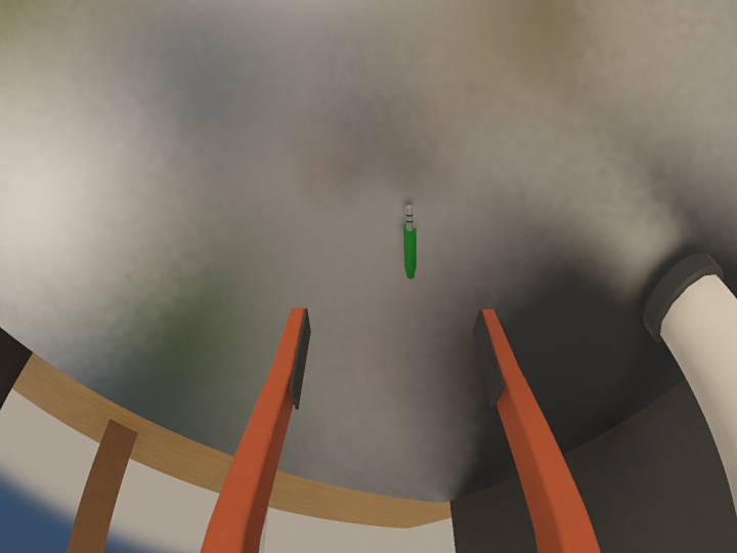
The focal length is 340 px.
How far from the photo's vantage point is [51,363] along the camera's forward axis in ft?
0.905

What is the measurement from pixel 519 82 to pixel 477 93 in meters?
0.022

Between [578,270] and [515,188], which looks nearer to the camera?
[515,188]

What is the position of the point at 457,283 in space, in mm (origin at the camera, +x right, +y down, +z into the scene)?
(54, 4, 201)

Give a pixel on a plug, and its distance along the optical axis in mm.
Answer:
(409, 244), 175 mm

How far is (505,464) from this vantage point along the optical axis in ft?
1.382

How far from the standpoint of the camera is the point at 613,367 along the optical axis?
0.273 metres

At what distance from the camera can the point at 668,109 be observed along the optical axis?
0.403ft

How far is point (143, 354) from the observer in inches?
9.82

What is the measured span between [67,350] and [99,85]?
291mm

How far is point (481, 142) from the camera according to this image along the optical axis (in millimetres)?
147

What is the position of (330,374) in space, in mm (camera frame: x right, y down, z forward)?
(-30, 77, 258)

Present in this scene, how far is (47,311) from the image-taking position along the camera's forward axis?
220 mm

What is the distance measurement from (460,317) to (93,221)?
0.826ft

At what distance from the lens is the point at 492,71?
0.125 metres

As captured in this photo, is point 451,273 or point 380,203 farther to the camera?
point 451,273

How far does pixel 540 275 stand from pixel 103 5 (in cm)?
29.3

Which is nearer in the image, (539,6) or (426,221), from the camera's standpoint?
(539,6)
